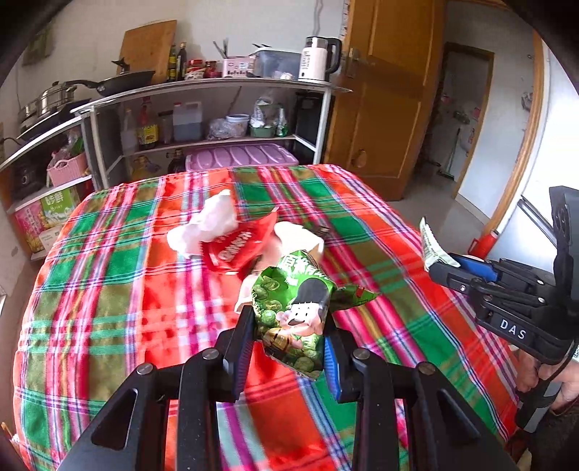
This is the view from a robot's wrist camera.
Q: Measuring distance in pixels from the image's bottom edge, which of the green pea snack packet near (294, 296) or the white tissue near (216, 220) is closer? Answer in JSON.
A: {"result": "the green pea snack packet"}
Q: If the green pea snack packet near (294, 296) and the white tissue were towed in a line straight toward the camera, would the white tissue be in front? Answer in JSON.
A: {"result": "no"}
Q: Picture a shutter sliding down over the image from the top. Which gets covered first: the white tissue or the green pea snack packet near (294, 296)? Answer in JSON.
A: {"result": "the white tissue"}
